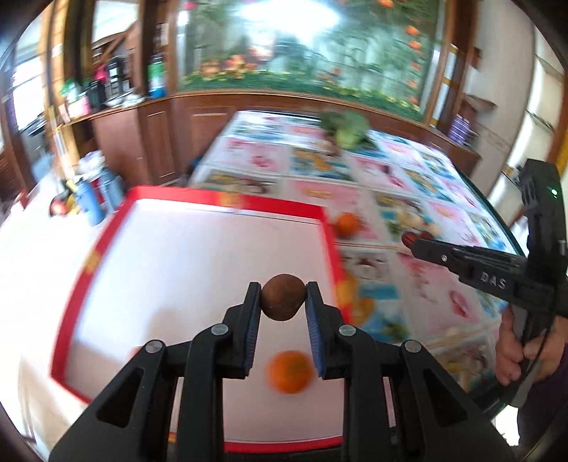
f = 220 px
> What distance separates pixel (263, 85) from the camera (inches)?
The distance from the camera to pixel (263, 85) is 43.9 inches.
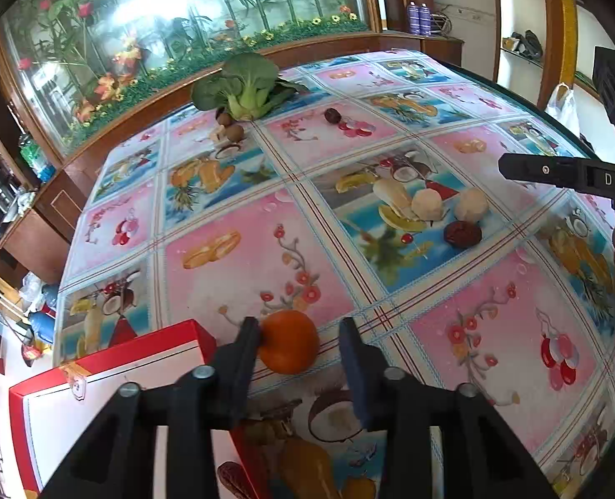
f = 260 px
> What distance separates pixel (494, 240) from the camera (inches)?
The distance from the camera to pixel (494, 240) is 6.2 inches.
